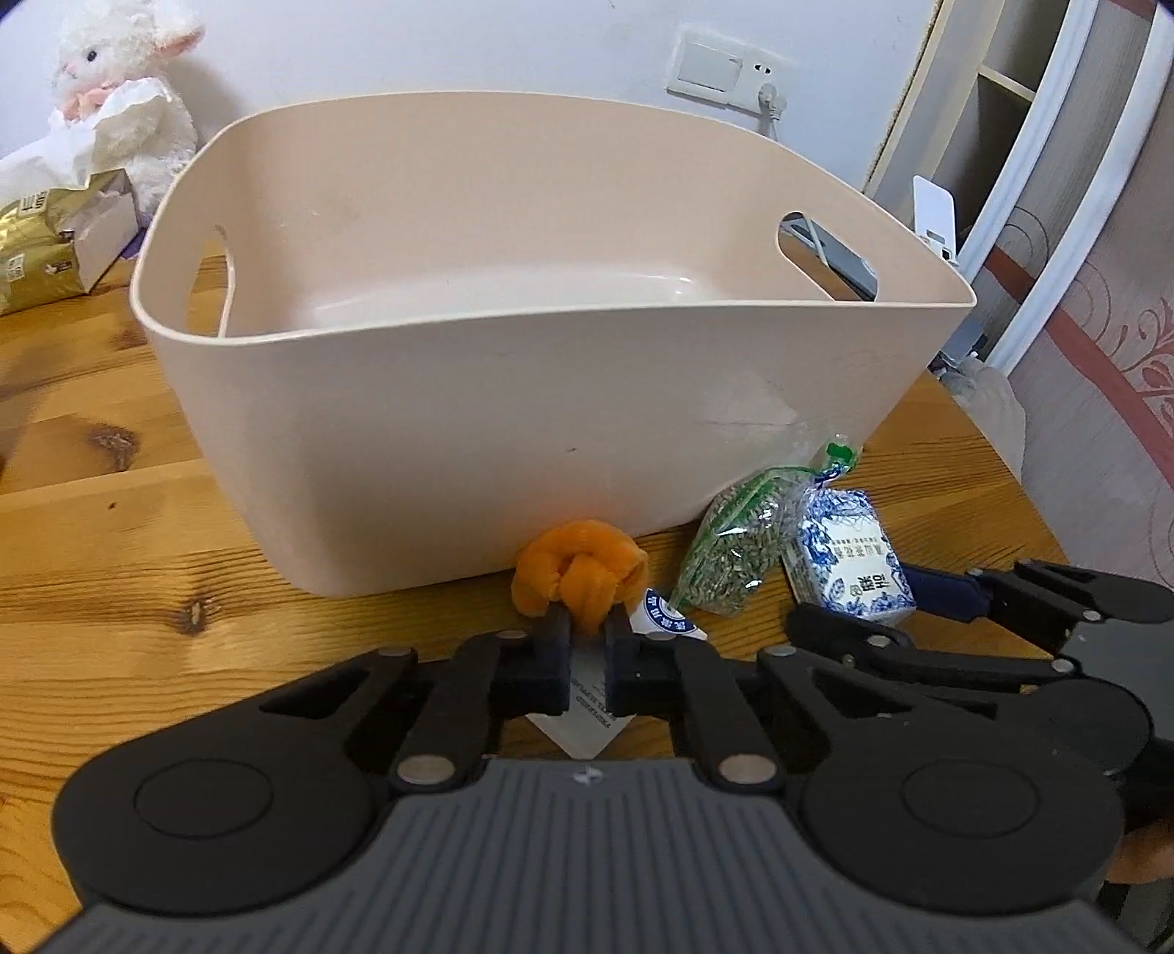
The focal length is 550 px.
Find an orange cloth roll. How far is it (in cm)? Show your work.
Location: (588, 568)
Edges: (520, 554), (643, 593)
Apparent size = √((643 − 520)² + (593 − 554)²) = 129 px
Actual size ≈ 3.7 cm
Distance = focal length × actual size / apparent size = 550 × 3.7 / 129 = 15.8 cm
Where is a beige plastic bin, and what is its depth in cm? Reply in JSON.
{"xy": [503, 316], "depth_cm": 9.2}
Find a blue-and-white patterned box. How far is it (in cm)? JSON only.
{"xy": [841, 564], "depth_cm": 20.0}
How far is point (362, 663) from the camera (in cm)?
8.6
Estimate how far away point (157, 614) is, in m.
0.149
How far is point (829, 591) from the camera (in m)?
0.191
